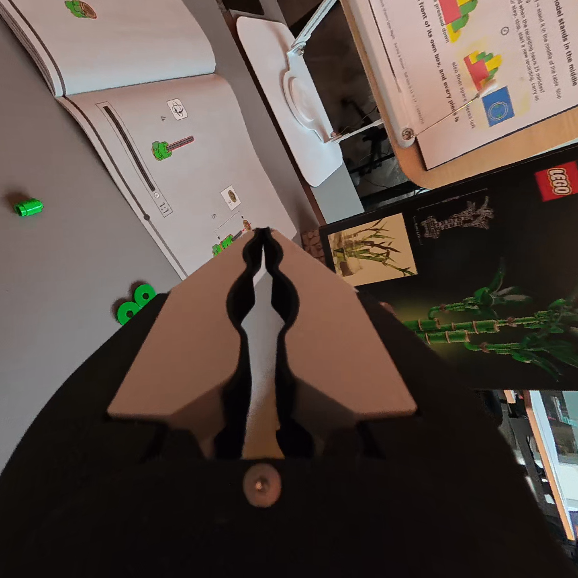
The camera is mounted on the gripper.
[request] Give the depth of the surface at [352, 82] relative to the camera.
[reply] 120.7 inches.
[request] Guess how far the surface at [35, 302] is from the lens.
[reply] 6.5 inches.
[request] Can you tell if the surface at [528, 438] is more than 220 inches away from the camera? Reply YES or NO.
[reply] NO.
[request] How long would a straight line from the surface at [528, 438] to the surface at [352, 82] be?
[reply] 125.9 inches.
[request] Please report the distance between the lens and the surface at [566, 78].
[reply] 12.2 inches.
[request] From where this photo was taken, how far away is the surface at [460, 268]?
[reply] 12.2 inches.
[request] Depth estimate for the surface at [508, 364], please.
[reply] 12.0 inches.
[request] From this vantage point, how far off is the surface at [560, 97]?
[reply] 12.5 inches.
